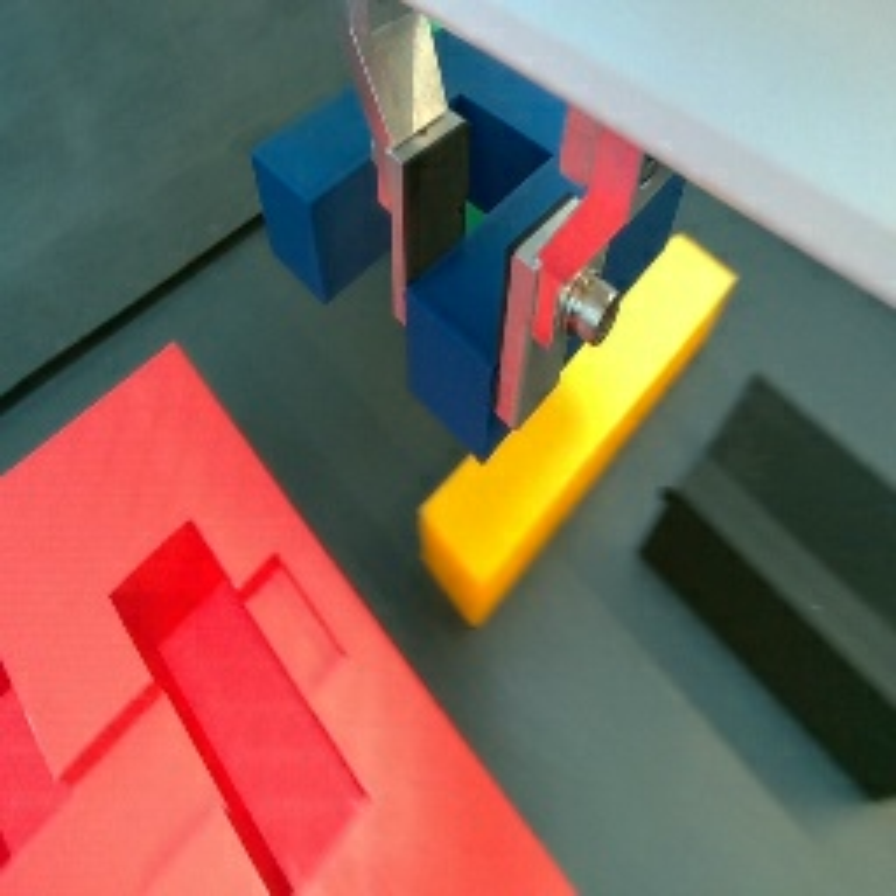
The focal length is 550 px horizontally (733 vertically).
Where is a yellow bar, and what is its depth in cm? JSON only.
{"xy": [484, 526], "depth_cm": 23.0}
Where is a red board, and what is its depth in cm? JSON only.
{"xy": [131, 708], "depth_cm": 18.3}
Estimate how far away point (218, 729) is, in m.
0.222
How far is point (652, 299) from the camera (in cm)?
28.8
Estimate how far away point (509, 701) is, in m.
0.237
